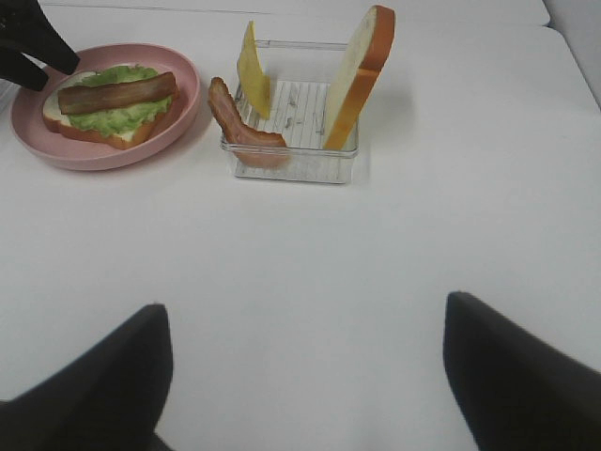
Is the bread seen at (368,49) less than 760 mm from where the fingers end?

yep

